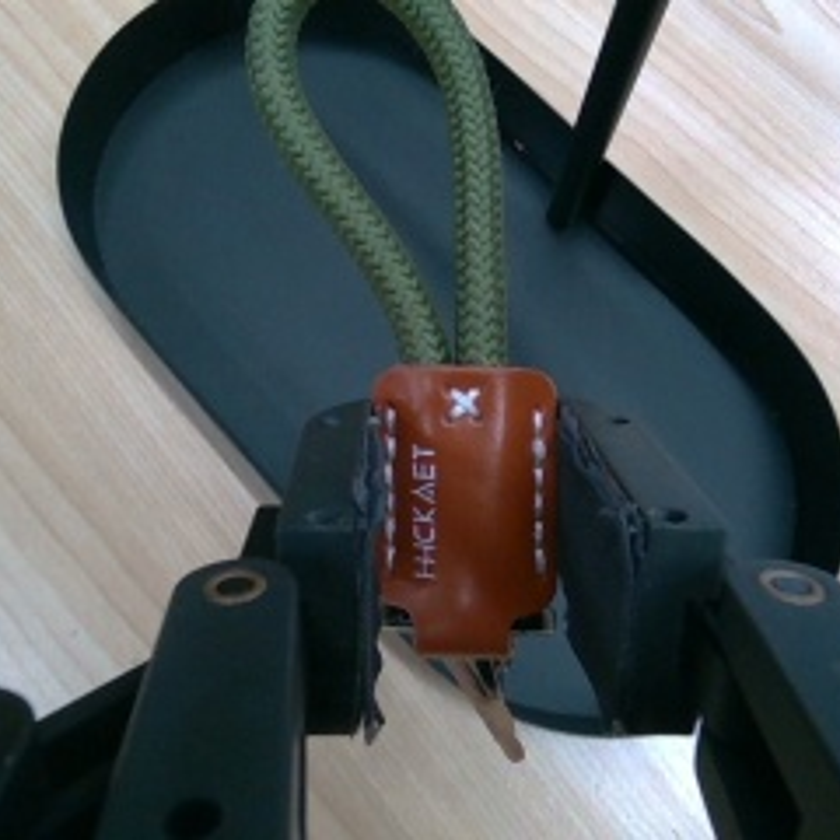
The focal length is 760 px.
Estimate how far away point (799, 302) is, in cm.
27.4
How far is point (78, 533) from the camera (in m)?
0.252
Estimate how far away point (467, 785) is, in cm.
23.4
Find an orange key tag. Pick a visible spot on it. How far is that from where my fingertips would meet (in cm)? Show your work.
Where the fingertips would meet: at (461, 463), depth ≈ 11.2 cm
Orange key tag: at (467, 418), depth ≈ 9.9 cm
Ahead = object depth − fingertip depth = 9.9 − 11.2 = -1.3 cm
Right of the fingertips ≈ 0.0 cm
Down from the fingertips ≈ -0.7 cm
Total distance = √(ahead² + right² + down²) = √((-1.3)² + 0.0² + (-0.7)²) = 1.5 cm
